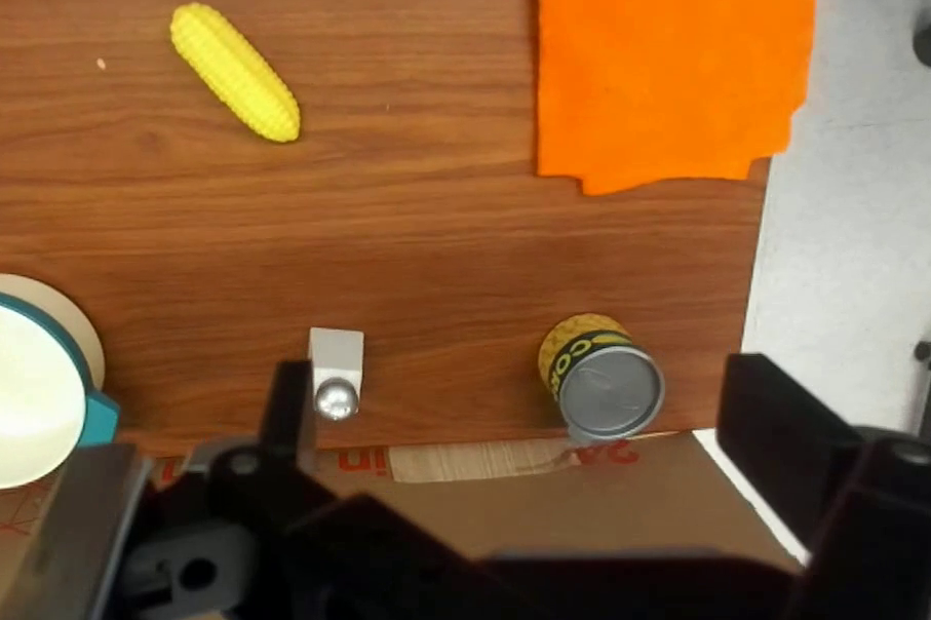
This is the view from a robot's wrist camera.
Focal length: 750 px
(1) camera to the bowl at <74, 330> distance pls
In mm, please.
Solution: About 451 mm from the camera.
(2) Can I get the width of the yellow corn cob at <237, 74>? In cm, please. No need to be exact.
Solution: Around 3 cm, I'd say.
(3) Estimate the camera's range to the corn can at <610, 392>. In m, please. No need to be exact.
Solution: Its depth is about 0.46 m.
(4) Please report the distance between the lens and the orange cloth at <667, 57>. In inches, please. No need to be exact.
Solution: It's 17 in away.
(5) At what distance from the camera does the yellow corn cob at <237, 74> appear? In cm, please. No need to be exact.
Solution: The depth is 41 cm.
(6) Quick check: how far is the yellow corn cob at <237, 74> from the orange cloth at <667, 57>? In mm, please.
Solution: Roughly 246 mm in a straight line.
